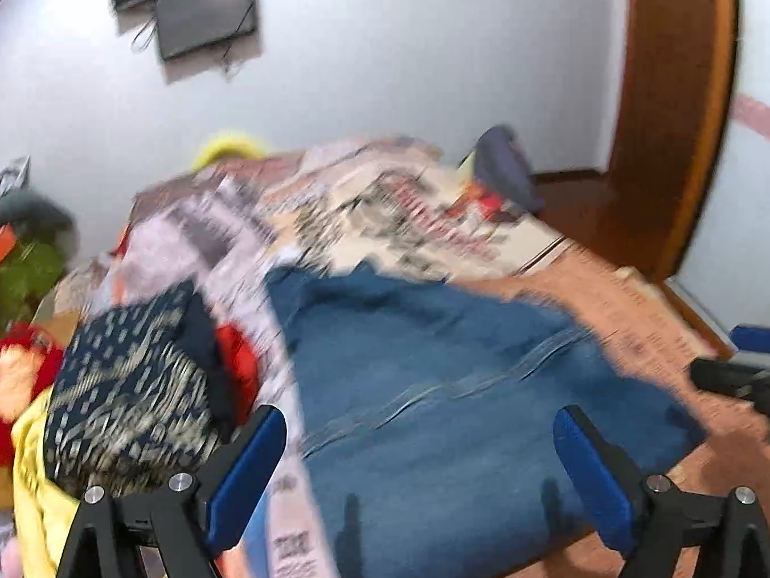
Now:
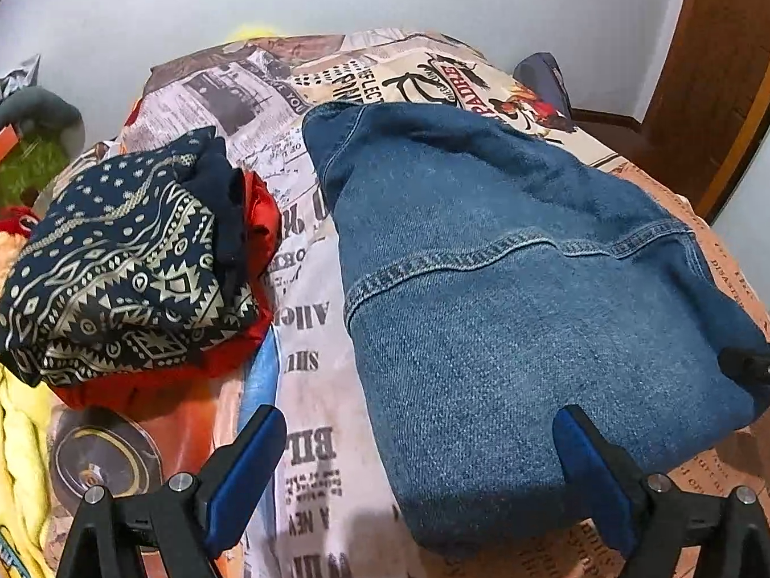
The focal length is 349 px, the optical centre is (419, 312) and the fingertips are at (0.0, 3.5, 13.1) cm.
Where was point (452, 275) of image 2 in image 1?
[366, 430]
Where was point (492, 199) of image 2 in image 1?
[405, 353]
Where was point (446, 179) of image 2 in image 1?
[367, 343]
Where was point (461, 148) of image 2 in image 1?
[382, 305]
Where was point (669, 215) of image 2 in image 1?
[567, 324]
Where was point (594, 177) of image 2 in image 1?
[492, 313]
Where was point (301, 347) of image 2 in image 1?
[282, 474]
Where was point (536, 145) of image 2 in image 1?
[442, 293]
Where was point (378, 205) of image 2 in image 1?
[317, 372]
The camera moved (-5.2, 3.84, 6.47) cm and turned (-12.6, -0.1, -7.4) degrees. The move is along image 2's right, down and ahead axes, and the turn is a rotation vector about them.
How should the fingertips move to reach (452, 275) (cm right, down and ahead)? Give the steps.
In image 1: (366, 430)
Lens distortion: small
Without the rotation = (366, 430) rotated by (12.6, 0.1, 7.4) degrees = (360, 342)
Parallax in x = 360 − 452 = -92 px
Pixels from centre = 360 − 419 = -59 px
Depth = (focal length × move right − pixels from centre × move ahead) ÷ parallax = (349 × (-5.2) − (-59) × 6.47) ÷ (-92) = (-1814.8 − (-381.73)) ÷ (-92) = -1433.07 ÷ (-92) = 15.6 cm
Right of the camera = (x − centre x) × depth ÷ focal length = (452 − 419) × 15.6 ÷ 349 = 1.5 cm
Down from the camera = (y − centre y) × depth ÷ focal length = (275 − 312) × 15.6 ÷ 349 = -1.7 cm
Offset = (right, down, depth) − fingertips = (1.5, -1.7, 15.6) − (0.0, 3.5, 13.1) = (1.5, -5.2, 2.5) cm
Would closing now pinch that exact spot? no
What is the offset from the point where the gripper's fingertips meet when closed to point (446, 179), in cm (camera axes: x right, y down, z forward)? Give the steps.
In image 1: (367, 343)
Lens distortion: too large to triangulate
Depth ≈ 19.4 cm
Right of the camera ≈ 1.6 cm
Down from the camera ≈ -7.8 cm
Offset = (right, down, depth) − fingertips = (1.6, -7.8, 19.4) − (0.0, 3.5, 13.1) = (1.6, -11.3, 6.3) cm
Would closing now pinch that exact spot? no
